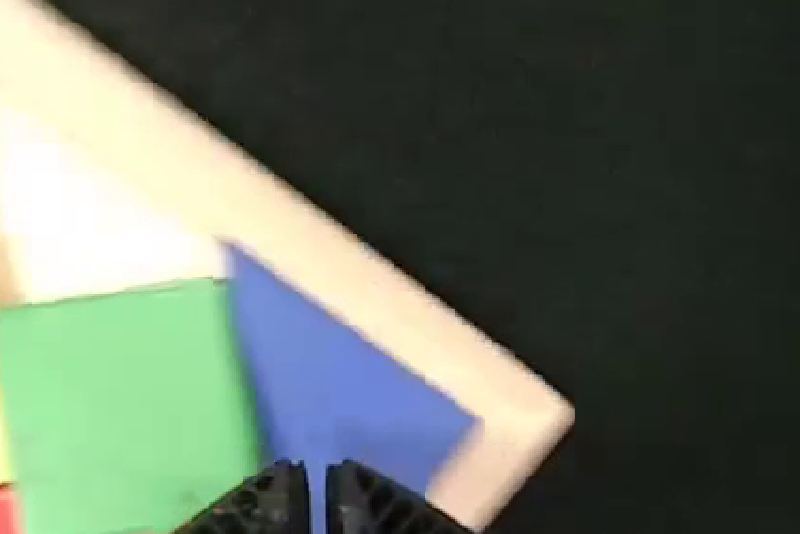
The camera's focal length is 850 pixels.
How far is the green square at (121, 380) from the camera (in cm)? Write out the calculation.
Physical span ≈ 3.8 cm
Edge pixels: (108, 295), (147, 533)
Span in the image = sqrt((147 - 108)^2 + (533 - 295)^2) = 241 px
Depth = focal length * physical span / span in the image = 850 * 3.8 / 241 = 13.4 cm
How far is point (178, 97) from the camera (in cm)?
12.8
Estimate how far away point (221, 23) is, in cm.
12.6
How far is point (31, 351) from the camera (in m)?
0.130
